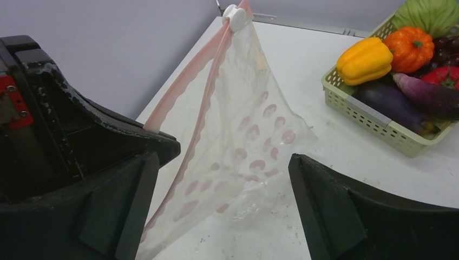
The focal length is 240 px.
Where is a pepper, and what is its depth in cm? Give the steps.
Pixel: (364, 62)
Endpoints: (354, 44), (373, 79)
Size in the image = √((373 - 354)² + (79 - 44)²) = 40 px
Real size ≈ 7.1 cm
Depth = focal length · real size / size in the image = 240 · 7.1 / 40 = 42.6 cm
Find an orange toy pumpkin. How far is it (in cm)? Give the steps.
Pixel: (408, 43)
Endpoints: (403, 27), (417, 69)
Size in the image = √((417 - 403)² + (69 - 27)²) = 44 px
Real size ≈ 8.0 cm
Depth = focal length · real size / size in the image = 240 · 8.0 / 44 = 43.6 cm
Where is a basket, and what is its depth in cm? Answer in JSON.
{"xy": [399, 137], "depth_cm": 39.4}
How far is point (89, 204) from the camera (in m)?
0.08
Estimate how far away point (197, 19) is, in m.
0.76
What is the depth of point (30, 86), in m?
0.09
